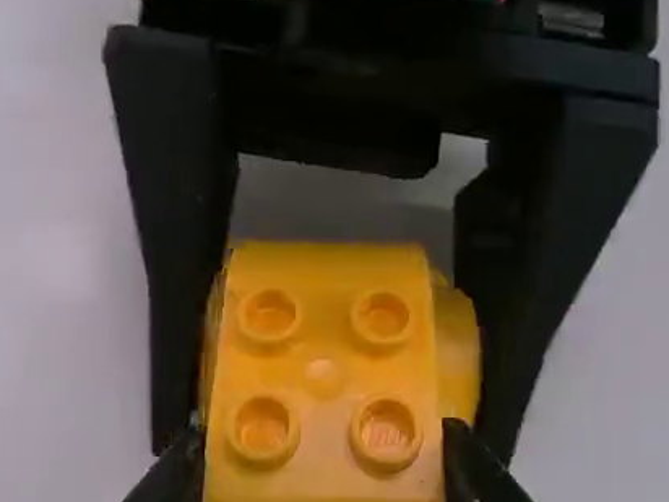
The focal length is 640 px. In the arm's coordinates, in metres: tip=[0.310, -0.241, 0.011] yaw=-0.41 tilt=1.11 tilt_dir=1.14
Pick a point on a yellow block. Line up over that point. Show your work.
Yellow block: at (343, 351)
Going straight down, the gripper lands at: (325, 458)
Error right in the picture ≈ 0.003 m
Error up in the picture ≈ 0.011 m
Picture right, in the arm's axes = (cos(yaw), sin(yaw)) = (cos(-0.41), sin(-0.41)) = (0.917, -0.399)
Picture up, in the arm's axes = (-sin(yaw), cos(yaw)) = (0.399, 0.917)
Move = error right × picture right + error up × picture up = 0.003 × (0.917, -0.399) + 0.011 × (0.399, 0.917) = (0.007, 0.009) m
Target = tip + move = (0.310, -0.241) + (0.007, 0.009) = (0.317, -0.232) m
Distance to move = √(0.007² + 0.009²) = 0.011 m
Already lined up (within 0.02 m)? 0.011 < 0.02, so yes
